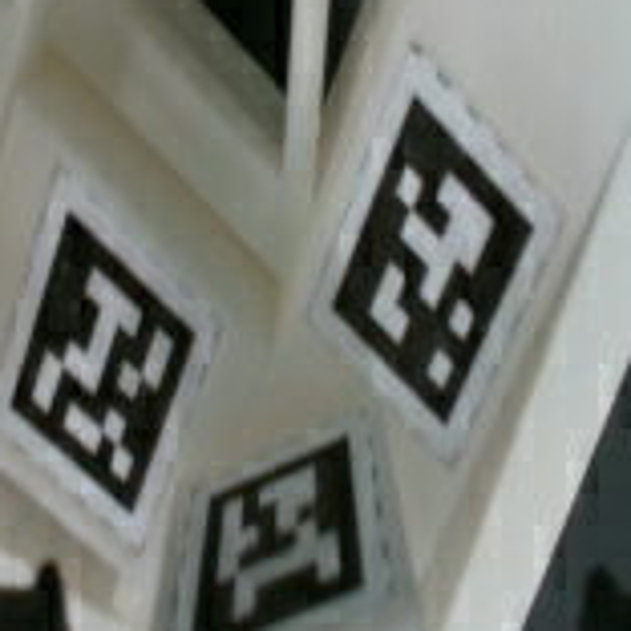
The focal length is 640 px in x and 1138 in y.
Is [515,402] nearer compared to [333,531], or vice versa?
[333,531]

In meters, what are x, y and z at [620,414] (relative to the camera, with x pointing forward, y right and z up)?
(0.208, 0.096, -0.018)

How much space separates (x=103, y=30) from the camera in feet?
0.304

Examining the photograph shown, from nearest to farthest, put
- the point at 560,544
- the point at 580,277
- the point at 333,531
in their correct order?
the point at 333,531, the point at 580,277, the point at 560,544

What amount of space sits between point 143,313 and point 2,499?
114 millimetres

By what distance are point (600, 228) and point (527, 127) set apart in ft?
0.286

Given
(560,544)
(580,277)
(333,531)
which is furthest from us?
(560,544)

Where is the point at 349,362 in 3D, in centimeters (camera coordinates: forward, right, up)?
(9.6, 0.5, -0.4)

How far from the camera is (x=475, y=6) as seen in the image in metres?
0.086

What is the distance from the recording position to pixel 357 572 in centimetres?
7.3

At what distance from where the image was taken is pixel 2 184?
88mm

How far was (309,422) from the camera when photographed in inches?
3.83

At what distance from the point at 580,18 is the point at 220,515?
2.41 inches

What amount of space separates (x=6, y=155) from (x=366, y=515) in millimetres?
56

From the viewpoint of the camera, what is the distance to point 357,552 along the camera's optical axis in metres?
0.075

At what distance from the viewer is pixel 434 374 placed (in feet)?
0.317

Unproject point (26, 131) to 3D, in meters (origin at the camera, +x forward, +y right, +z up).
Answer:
(0.086, -0.040, 0.014)

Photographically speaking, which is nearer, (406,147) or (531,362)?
(406,147)

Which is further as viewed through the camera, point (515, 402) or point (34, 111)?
point (515, 402)

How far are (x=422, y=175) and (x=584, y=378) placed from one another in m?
0.102

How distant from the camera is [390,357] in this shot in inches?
3.77

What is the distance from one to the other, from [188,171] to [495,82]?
45 mm

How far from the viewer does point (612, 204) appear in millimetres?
164
